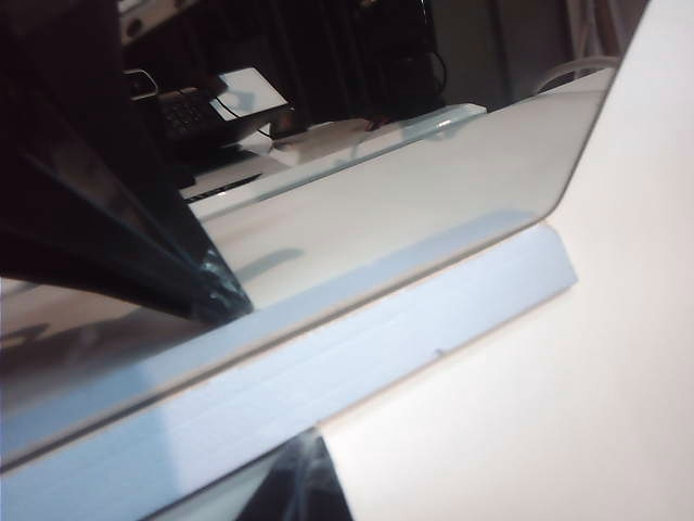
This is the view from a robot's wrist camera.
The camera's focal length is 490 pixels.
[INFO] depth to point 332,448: 111 millimeters
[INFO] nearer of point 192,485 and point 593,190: point 192,485
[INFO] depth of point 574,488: 127 millimeters
